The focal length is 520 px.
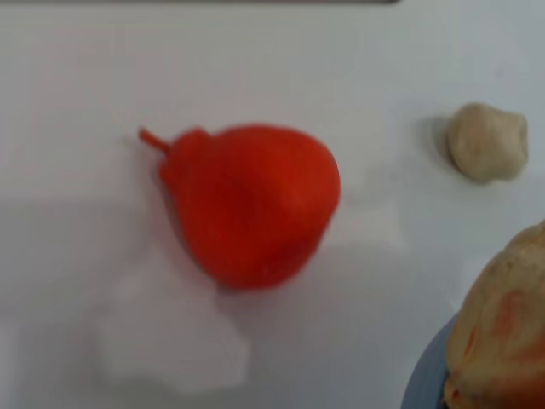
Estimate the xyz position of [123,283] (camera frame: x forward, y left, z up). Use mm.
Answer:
(239, 66, -35)

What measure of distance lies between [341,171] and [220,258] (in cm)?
12.4

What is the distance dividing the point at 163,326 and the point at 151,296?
0.01 metres

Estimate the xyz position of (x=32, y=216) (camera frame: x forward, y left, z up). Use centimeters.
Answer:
(23.6, 10.5, -0.5)

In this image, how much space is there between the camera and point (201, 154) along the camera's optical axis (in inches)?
9.57

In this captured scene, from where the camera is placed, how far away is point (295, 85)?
1.125 feet

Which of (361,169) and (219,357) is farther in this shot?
(361,169)

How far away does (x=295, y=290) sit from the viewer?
0.900 ft

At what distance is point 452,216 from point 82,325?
0.24m

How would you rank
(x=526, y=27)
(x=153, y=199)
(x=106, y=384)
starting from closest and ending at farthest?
(x=106, y=384) < (x=153, y=199) < (x=526, y=27)

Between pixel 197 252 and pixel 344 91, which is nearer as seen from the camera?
pixel 197 252

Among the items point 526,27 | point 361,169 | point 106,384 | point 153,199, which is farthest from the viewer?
point 526,27

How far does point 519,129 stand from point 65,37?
291mm

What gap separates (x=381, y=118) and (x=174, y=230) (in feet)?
0.59

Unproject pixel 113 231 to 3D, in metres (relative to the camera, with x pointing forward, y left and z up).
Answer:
(0.248, 0.073, -0.012)

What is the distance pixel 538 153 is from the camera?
0.42 metres

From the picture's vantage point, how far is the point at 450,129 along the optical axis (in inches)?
14.58

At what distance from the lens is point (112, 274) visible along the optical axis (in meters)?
0.24

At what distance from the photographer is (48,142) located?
0.834 ft

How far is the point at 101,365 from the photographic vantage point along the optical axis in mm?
220

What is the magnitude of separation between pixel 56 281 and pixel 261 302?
0.10 m

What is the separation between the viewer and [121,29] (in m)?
0.30

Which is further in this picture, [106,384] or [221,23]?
[221,23]
